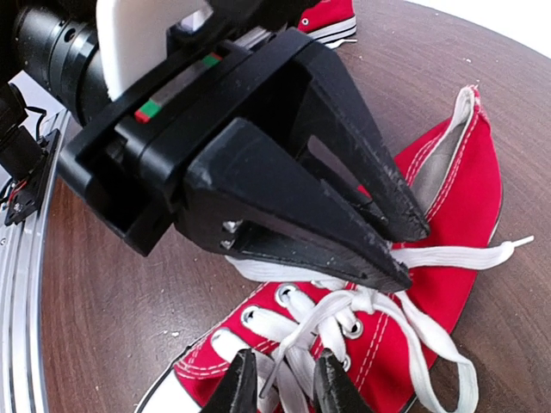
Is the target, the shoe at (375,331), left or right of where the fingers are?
I'd say right.
